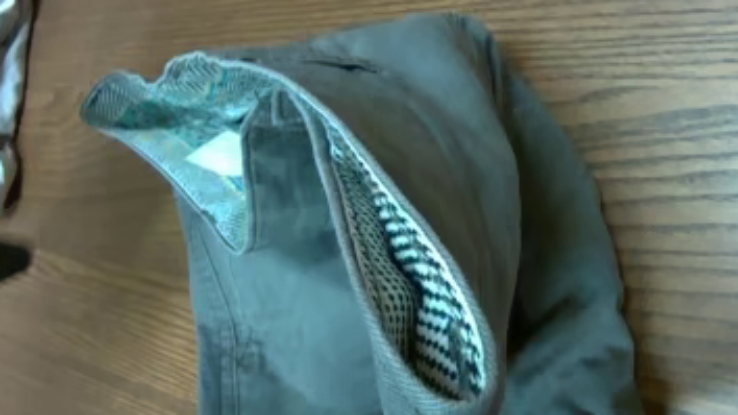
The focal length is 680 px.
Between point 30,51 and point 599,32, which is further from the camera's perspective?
point 30,51

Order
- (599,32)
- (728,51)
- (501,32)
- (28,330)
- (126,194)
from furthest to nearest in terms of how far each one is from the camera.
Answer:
(28,330) → (126,194) → (501,32) → (599,32) → (728,51)

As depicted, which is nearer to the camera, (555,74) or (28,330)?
(555,74)

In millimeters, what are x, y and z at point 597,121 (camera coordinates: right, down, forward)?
(97, -36, 278)

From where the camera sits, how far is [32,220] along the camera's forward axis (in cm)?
55.0

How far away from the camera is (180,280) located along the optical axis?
435 mm

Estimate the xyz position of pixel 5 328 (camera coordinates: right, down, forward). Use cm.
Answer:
(-28.7, 9.7, 56.5)

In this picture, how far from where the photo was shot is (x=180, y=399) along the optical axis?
42.9cm

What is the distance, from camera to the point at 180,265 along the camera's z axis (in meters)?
0.43

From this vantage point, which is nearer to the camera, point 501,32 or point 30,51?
point 501,32

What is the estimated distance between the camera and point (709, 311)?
24.5 cm

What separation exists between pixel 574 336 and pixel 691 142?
8.9 cm

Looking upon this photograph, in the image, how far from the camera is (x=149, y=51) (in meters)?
0.47

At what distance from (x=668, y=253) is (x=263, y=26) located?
10.44 inches

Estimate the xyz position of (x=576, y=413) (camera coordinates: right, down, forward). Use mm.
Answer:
(77, 76, 243)

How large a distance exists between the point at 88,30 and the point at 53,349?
23.7 centimetres

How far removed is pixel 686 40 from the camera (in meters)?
0.26

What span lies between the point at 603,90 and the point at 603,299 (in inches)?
3.45

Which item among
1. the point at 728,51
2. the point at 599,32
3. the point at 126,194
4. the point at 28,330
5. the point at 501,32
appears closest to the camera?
the point at 728,51

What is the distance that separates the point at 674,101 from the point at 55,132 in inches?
17.96

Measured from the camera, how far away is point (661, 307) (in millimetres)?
256

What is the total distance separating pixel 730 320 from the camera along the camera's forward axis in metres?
0.24

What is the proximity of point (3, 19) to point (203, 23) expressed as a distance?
207mm
